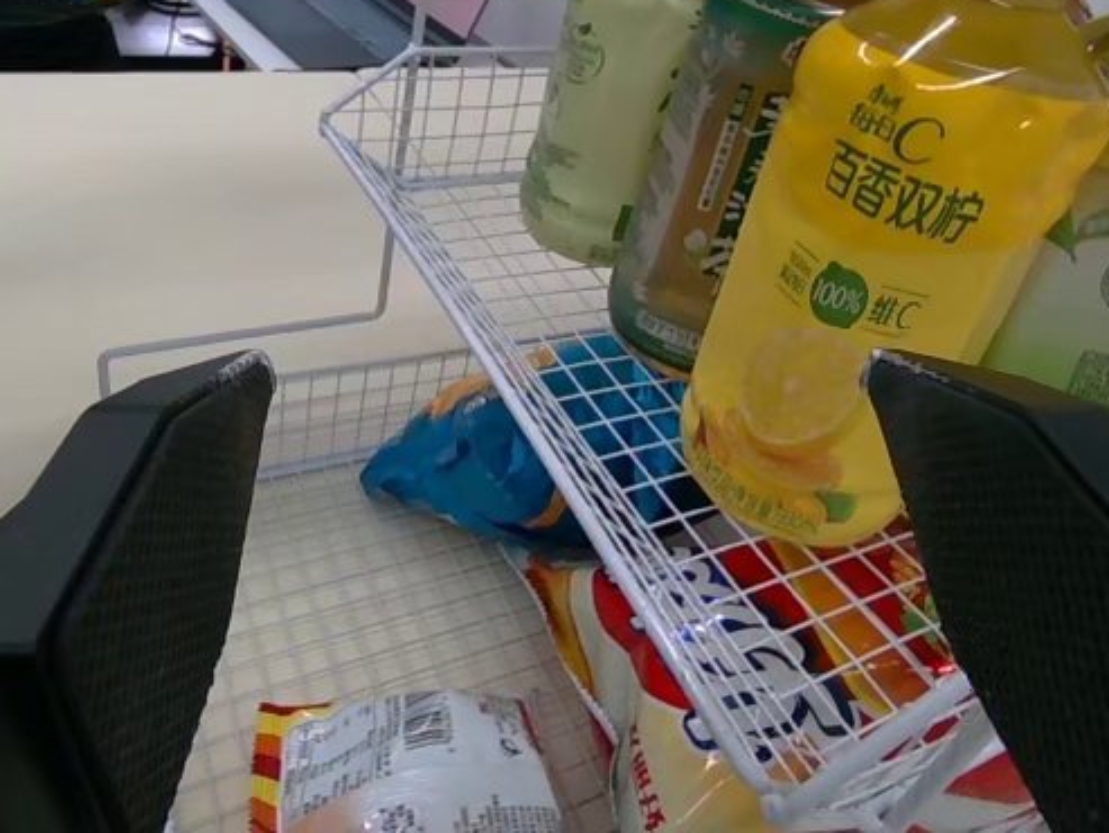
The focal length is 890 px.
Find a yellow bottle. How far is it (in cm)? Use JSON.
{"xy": [945, 122], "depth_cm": 16.3}
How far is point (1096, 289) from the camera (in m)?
0.200
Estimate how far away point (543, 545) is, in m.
0.331
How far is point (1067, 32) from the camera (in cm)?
17.0
